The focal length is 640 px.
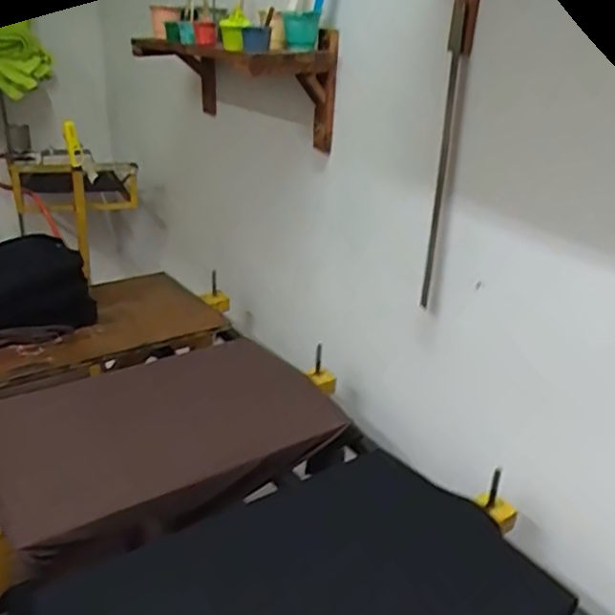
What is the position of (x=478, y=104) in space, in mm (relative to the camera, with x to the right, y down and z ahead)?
(298, -353, 1111)

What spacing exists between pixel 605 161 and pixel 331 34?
63.4 centimetres

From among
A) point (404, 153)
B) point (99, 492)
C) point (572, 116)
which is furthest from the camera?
point (404, 153)

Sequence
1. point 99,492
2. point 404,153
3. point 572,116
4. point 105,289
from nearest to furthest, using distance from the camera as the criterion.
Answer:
point 572,116
point 99,492
point 404,153
point 105,289

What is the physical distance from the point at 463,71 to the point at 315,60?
405 mm

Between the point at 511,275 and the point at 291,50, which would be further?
the point at 291,50

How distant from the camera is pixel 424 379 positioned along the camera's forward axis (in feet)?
4.781

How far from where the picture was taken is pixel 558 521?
1.215 meters

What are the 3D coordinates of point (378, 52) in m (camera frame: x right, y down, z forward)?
(0.160, -0.573, 1.433)

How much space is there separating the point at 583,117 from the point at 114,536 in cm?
103.5

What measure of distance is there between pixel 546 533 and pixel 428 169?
0.818 metres

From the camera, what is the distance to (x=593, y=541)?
117.8 cm

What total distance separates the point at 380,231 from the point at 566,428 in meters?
0.689

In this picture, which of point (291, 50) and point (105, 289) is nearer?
point (291, 50)

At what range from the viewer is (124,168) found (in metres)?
2.362

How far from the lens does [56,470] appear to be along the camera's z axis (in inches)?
47.73

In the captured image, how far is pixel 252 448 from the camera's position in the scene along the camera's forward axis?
4.650 feet

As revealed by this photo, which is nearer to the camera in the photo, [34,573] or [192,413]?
[192,413]

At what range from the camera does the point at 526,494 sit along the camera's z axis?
51.18 inches

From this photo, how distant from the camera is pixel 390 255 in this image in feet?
5.604

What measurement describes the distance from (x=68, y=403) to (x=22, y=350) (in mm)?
306

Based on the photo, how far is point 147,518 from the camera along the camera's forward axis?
100.1cm

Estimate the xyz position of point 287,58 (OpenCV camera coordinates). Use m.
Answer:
(-0.041, -0.524, 1.347)
